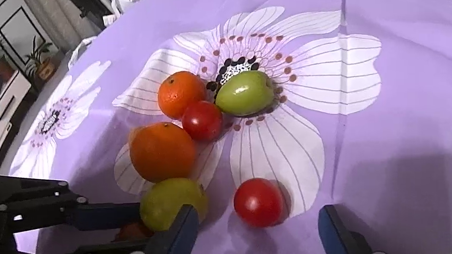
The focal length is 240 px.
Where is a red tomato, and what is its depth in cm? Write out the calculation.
Position in the image: (258, 200)
Endpoints: (233, 202), (284, 202)
Apparent size = 284 - 233 = 51 px
Real size ≈ 2.9 cm
Distance = focal length × real size / apparent size = 240 × 2.9 / 51 = 13.6 cm
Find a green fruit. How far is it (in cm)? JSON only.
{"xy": [163, 200], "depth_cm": 13.2}
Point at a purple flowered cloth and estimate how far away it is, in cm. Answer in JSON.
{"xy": [415, 91], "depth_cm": 14.4}
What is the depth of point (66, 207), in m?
0.120
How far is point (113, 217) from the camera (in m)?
0.137
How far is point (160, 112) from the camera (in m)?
0.213
